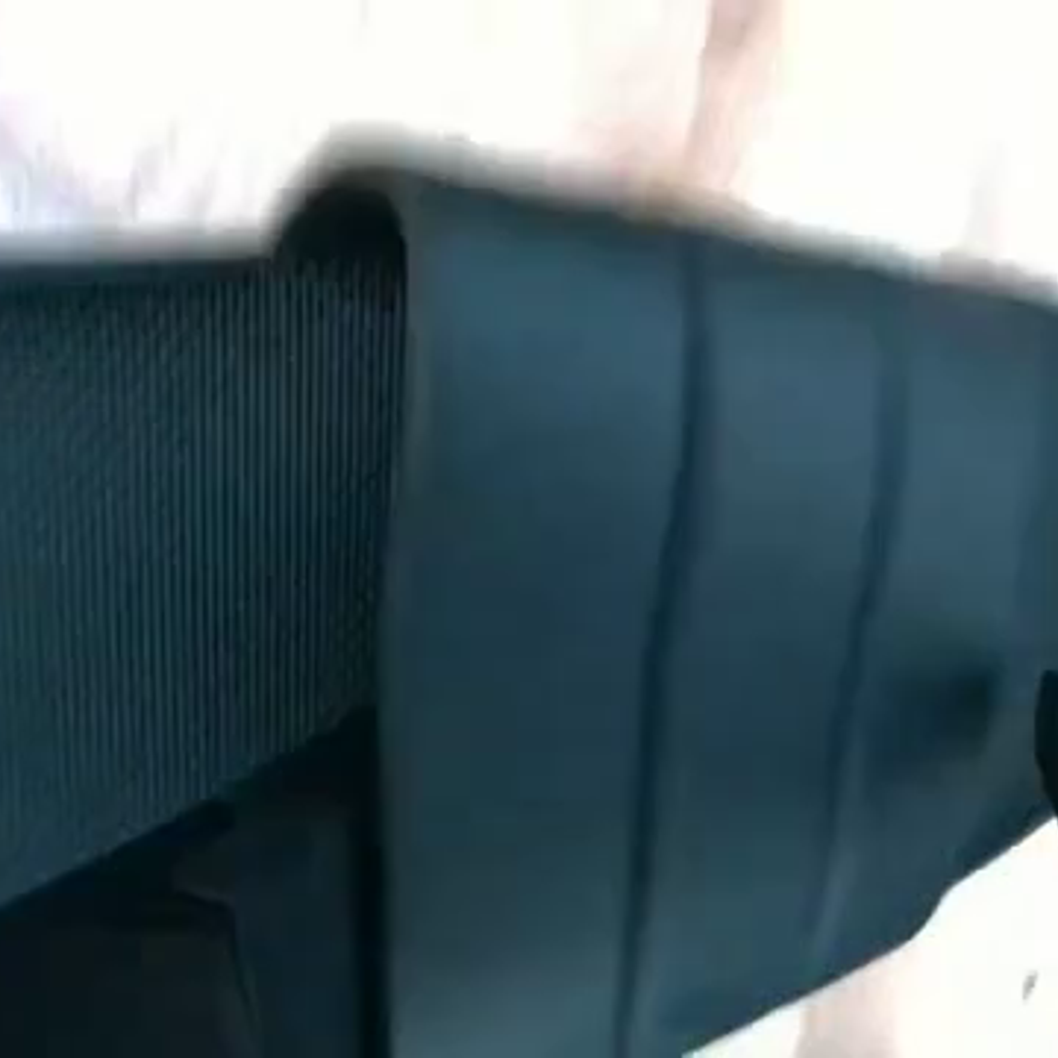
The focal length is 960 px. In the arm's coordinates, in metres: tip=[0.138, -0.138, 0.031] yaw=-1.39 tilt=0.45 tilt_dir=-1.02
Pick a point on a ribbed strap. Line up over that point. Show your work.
Ribbed strap: pixel (894, 621)
Where the gripper would land: (739, 695)
Gap right in the image ≈ 0.023 m
Gap up in the image ≈ 0.006 m
Image right, in the arm's axes = (cos(yaw), sin(yaw)) = (cos(-1.39), sin(-1.39)) = (0.180, -0.984)
Image up, in the arm's axes = (-sin(yaw), cos(yaw)) = (0.984, 0.180)
Move = gap right × image right + gap up × image up = 0.023 × (0.180, -0.984) + 0.006 × (0.984, 0.180) = (0.010, -0.022) m
Goal = tip + move = (0.138, -0.138) + (0.010, -0.022) = (0.148, -0.160) m
Distance to move = √(0.010² + (-0.022)²) = 0.024 m
Lined up to begin with (within 0.02 m)? 0.024 ≥ 0.02, so no
